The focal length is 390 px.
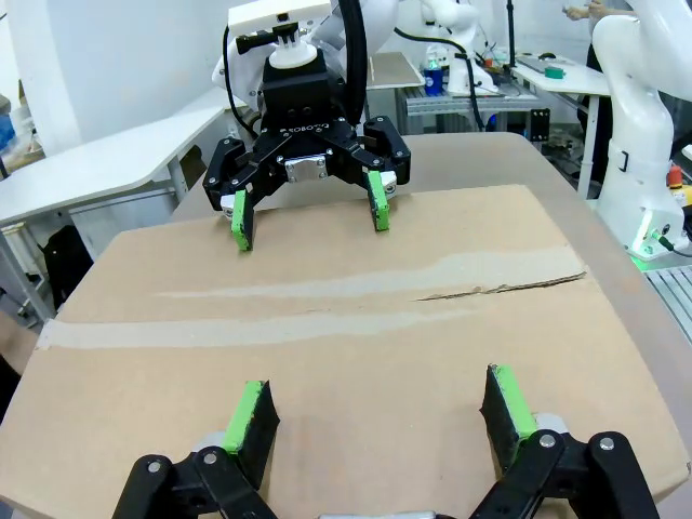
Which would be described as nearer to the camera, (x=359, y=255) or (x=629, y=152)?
(x=359, y=255)

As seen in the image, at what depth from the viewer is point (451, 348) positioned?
165 mm

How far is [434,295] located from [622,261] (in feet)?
0.965

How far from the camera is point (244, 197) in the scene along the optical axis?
0.858ft

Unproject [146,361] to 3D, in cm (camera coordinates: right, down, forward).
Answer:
(-10.1, 4.9, 17.8)

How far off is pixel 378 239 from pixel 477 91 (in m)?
1.438

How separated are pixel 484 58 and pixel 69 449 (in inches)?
87.44

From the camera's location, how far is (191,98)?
7.425 feet

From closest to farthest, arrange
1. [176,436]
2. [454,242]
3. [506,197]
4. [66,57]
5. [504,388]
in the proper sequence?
[504,388] < [176,436] < [454,242] < [506,197] < [66,57]

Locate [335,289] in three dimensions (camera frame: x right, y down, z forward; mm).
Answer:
(-6, 13, 218)

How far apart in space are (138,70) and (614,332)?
2194 mm

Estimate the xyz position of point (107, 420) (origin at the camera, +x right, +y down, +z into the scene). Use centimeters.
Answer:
(-11.0, 7.1, 14.8)

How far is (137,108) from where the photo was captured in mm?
1686

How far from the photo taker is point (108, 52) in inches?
55.13

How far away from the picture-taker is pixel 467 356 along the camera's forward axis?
0.160 metres

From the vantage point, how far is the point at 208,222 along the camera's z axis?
0.983 feet

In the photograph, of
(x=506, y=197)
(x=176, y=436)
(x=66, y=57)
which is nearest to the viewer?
(x=176, y=436)

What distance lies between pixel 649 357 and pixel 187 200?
2.082 ft

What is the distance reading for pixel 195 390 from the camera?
16.2 centimetres

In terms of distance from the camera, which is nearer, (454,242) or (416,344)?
(416,344)

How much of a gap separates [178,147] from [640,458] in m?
0.996

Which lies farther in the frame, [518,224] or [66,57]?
[66,57]

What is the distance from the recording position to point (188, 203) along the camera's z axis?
57.8cm
